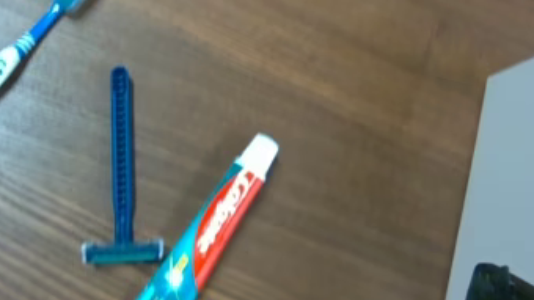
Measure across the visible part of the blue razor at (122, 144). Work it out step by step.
Real size: about 11.5 cm
Edge pixels: (122, 66), (122, 263)
Size in the image = 263 - 66 = 197 px
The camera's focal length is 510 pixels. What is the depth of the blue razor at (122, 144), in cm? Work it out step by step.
Distance = focal length * real size / size in the image = 510 * 11.5 / 197 = 29.8 cm
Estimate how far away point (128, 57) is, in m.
0.320
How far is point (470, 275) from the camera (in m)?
0.302
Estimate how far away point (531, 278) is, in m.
0.253
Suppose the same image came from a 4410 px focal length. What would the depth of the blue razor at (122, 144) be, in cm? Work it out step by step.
Distance = focal length * real size / size in the image = 4410 * 11.5 / 197 = 257.4 cm
